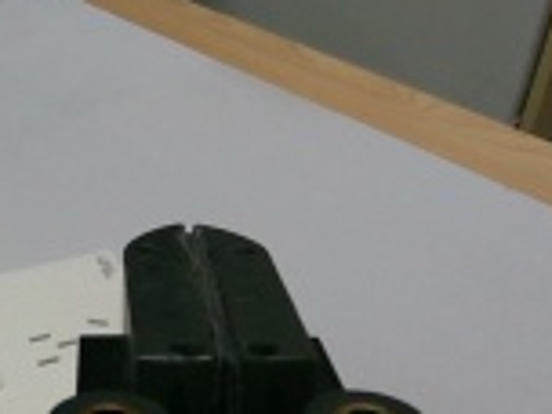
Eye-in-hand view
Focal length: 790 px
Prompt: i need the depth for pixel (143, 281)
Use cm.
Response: 9.1

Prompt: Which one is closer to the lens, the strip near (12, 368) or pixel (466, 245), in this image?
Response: strip near (12, 368)

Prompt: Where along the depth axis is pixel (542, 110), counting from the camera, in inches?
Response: 63.6

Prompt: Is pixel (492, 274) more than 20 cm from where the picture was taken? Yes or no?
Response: yes

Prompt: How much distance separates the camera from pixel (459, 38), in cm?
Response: 159.7

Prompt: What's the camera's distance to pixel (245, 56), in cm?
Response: 59.7

